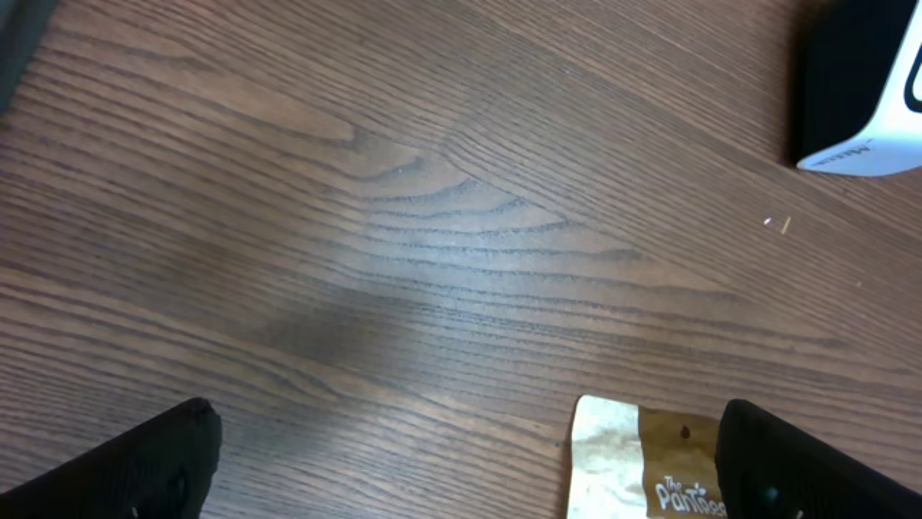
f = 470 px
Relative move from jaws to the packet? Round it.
The move is 0.11 m to the right, 0.16 m down and 0.12 m forward.
